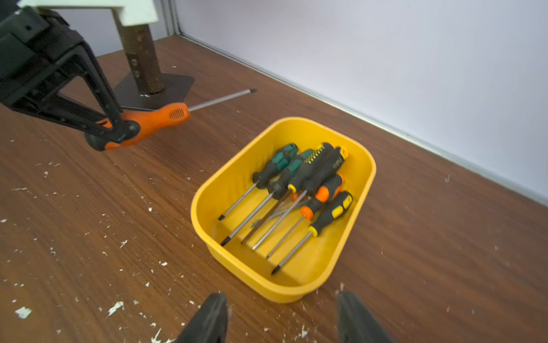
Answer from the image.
### If I'm looking through this camera, how far away is the surface at column 173, row 302? Tell me briefly.
26.0 cm, roughly.

### Compare the depth of the surface at column 431, row 67 and the storage box located at column 289, row 293. Which is farther? Answer in a sentence.
That would be the surface at column 431, row 67.

### Give me the depth of the surface at column 150, row 255. Answer in a sentence.
It's 29.4 cm away.

